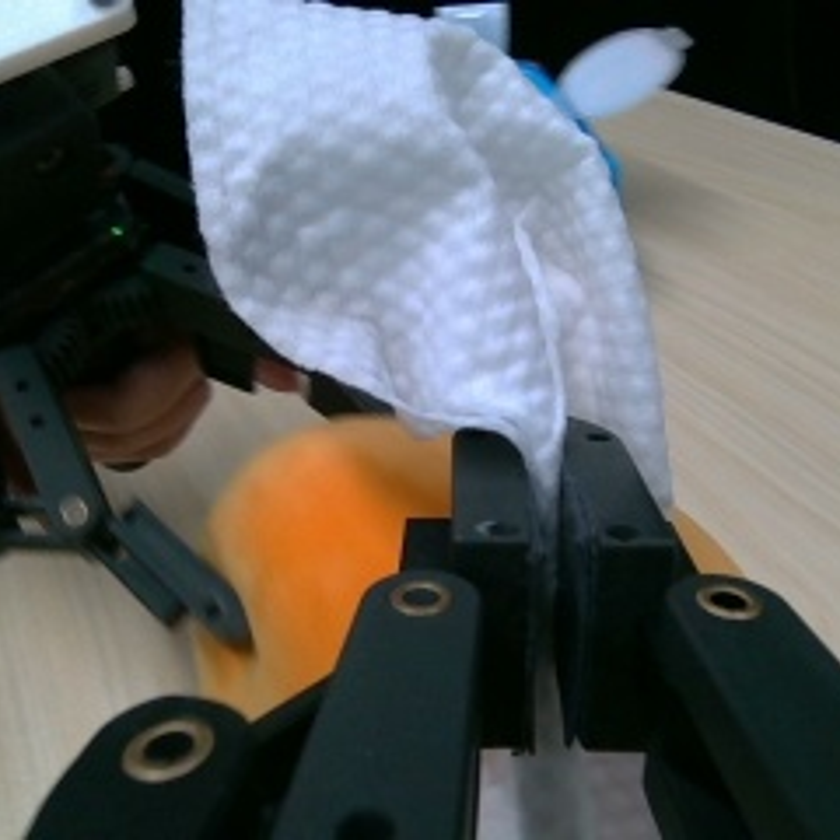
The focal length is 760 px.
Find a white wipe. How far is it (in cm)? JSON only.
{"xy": [414, 225], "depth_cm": 9.8}
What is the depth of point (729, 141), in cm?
54.4
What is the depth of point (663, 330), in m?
0.368
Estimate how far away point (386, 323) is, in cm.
10.2
